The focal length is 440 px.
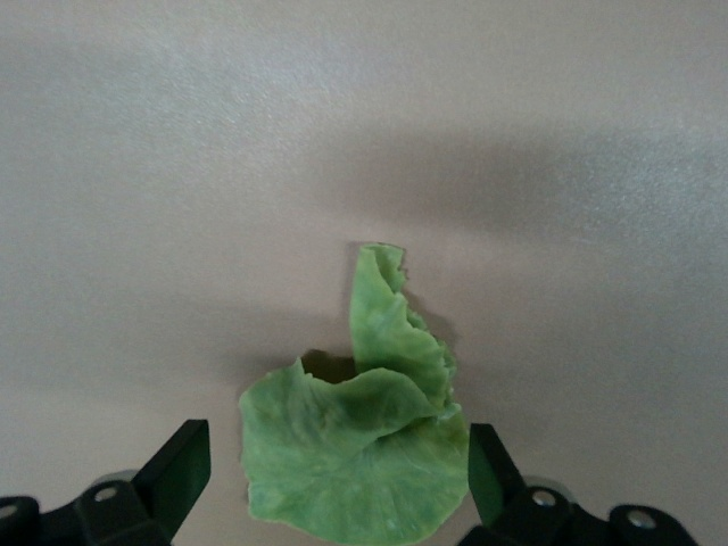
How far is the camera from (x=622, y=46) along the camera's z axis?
144mm

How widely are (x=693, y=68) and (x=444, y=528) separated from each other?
0.691 ft

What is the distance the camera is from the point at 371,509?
0.203m

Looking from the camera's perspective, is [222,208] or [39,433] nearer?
[222,208]

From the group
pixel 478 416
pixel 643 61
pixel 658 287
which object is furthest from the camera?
pixel 478 416

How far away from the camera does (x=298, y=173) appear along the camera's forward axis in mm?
163

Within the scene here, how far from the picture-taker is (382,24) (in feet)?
0.483

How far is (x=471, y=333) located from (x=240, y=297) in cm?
9.5

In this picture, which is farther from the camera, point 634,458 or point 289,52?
point 634,458

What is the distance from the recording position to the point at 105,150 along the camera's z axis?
0.543 ft

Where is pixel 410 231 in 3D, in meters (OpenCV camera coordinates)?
(0.016, -0.018, 0.167)

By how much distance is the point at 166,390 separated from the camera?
0.640ft

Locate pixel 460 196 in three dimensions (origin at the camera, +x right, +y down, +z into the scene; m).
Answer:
(0.034, -0.030, 0.162)

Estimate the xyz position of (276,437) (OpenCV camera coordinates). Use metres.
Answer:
(-0.038, 0.067, 0.186)

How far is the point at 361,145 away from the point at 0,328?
176 millimetres

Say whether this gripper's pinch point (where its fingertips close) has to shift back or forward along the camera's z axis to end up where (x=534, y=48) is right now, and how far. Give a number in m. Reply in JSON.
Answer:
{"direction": "back", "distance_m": 0.018}

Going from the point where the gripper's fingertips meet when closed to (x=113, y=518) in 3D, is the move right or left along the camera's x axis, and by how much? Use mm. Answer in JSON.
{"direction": "left", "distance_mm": 48}

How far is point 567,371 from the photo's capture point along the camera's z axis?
179 mm

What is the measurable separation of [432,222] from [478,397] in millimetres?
77

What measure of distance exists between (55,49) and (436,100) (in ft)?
0.450

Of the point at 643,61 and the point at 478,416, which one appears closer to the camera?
the point at 643,61

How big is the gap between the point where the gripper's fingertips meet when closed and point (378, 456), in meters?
0.027

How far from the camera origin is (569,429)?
7.37 inches

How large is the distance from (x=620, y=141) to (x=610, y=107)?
0.012 metres

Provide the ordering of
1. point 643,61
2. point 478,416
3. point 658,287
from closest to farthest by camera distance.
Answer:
1. point 643,61
2. point 658,287
3. point 478,416

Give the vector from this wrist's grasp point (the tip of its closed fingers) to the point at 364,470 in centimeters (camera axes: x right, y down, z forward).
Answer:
(0.9, 2.1, 2.7)

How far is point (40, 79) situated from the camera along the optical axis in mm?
160
